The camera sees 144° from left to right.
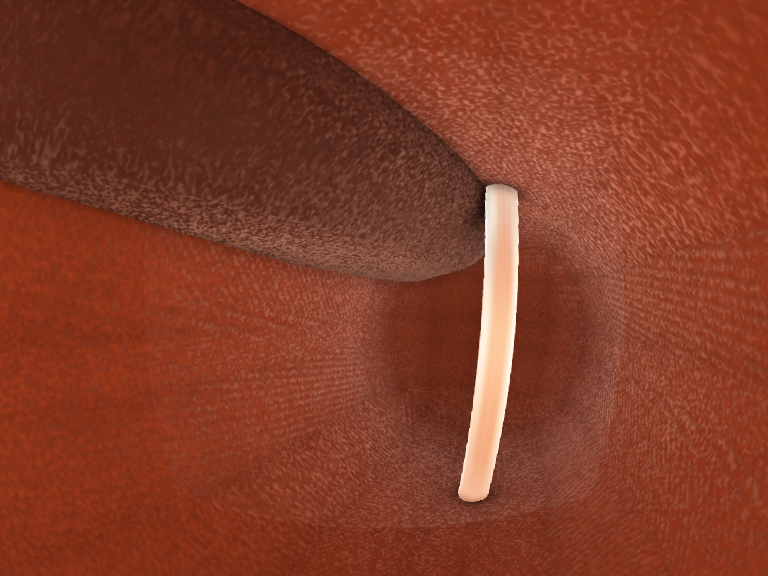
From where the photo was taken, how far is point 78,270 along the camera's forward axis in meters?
0.143

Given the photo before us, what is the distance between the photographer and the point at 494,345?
405 mm

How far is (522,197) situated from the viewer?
42.9cm

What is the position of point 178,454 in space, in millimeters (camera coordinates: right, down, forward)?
(-198, 161, 218)

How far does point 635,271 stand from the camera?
0.319m

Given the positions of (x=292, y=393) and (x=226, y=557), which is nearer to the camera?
(x=226, y=557)

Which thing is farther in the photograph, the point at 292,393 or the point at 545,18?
the point at 292,393

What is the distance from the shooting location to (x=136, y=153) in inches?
5.01

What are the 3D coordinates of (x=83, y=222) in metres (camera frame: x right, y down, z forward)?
(-0.213, -0.046, 0.139)

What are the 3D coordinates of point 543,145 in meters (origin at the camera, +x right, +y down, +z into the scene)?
(0.162, -0.144, 0.258)

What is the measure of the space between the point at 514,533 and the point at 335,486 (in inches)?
10.16

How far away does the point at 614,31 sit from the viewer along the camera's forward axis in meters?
0.091

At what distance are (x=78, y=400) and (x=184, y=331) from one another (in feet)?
0.422

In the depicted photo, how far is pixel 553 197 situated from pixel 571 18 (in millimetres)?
310

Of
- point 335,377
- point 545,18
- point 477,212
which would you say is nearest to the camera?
point 545,18

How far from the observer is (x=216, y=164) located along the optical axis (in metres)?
0.170

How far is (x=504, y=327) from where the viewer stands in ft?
1.320

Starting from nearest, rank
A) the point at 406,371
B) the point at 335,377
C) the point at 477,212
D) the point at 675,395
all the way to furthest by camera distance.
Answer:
the point at 675,395, the point at 477,212, the point at 335,377, the point at 406,371

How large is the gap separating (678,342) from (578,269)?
1.064ft

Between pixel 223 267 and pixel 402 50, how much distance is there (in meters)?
0.253

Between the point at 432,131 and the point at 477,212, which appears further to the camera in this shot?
the point at 477,212

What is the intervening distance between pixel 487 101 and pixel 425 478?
0.550m

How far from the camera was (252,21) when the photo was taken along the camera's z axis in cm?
11.4
